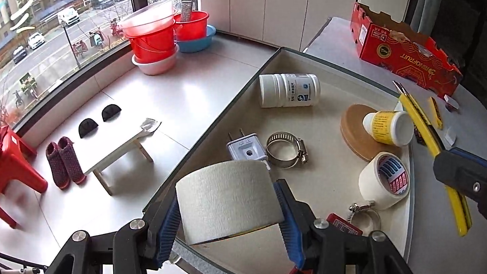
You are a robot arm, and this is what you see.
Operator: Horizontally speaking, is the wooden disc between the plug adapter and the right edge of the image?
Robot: Yes
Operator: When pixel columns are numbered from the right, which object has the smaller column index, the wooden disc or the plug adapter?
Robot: The wooden disc
